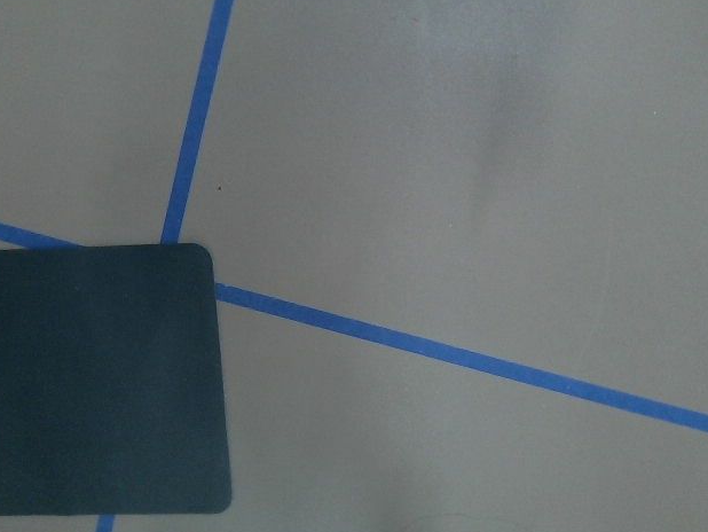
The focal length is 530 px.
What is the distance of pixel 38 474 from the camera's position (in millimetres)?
319

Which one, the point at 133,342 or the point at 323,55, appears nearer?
the point at 323,55

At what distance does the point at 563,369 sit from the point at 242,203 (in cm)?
20.5

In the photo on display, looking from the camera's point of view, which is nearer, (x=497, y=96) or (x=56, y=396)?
(x=497, y=96)

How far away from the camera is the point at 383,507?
0.319 meters

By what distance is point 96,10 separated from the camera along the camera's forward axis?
0.918ft

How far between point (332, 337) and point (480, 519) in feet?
0.470

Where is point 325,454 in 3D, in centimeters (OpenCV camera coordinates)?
(-1.7, 11.2, 31.5)

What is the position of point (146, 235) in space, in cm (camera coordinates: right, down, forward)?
(-11.7, -1.7, 29.7)

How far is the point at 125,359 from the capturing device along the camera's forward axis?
1.006 ft

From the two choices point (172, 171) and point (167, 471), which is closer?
point (172, 171)

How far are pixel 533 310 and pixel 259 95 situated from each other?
192 mm

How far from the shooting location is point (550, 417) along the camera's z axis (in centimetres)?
30.8

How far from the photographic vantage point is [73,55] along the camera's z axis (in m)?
0.283

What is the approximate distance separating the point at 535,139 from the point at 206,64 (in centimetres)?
18.1

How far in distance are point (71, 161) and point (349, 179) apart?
0.508 feet

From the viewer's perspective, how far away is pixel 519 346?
302 mm

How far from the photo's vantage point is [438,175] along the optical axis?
28.8 cm

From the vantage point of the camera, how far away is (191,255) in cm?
29.7

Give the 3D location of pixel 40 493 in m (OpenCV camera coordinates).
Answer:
(-0.192, 0.139, 0.322)

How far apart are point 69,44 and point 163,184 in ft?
0.291
